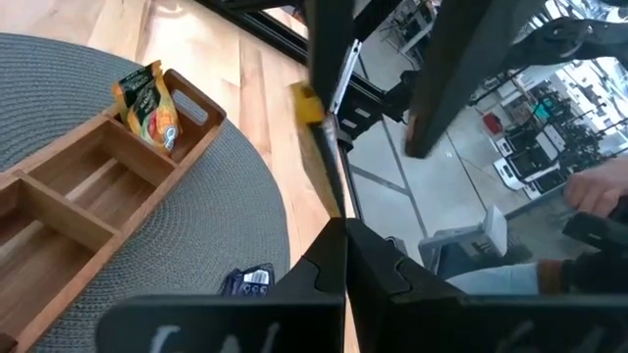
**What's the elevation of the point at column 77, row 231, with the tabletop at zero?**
30 millimetres.

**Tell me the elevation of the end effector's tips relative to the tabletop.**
217 millimetres.

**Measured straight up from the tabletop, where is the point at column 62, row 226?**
24 millimetres.

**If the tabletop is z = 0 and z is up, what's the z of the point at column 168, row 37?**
0 millimetres.

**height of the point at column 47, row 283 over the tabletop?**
16 millimetres.

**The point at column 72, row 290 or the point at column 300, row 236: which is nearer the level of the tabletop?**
The point at column 300, row 236.

